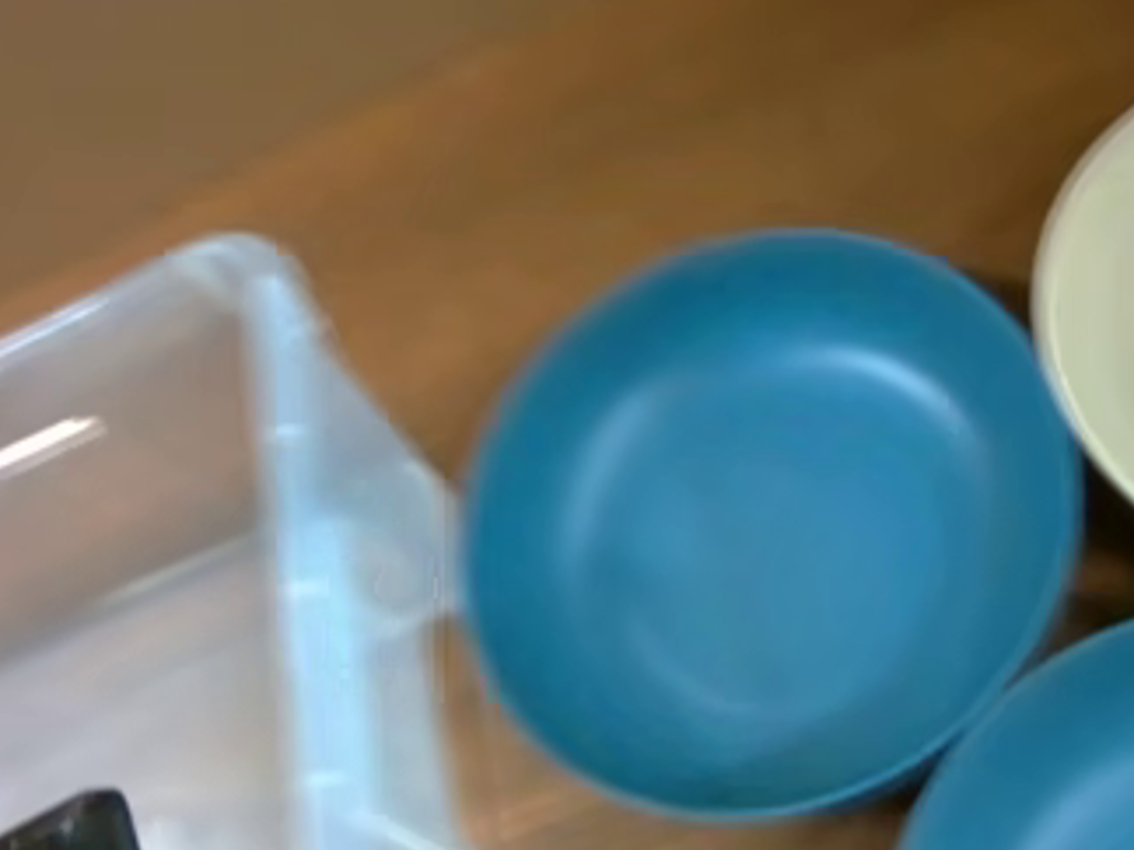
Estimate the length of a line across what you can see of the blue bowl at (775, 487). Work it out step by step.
Actual span: about 19.8 cm
Opposite edges: (547, 746), (993, 301)
Span in pixels = sqrt((993 - 547)^2 + (746 - 301)^2) = 630 px
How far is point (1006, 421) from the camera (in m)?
0.368
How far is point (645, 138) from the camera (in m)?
0.506
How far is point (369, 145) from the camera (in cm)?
56.3
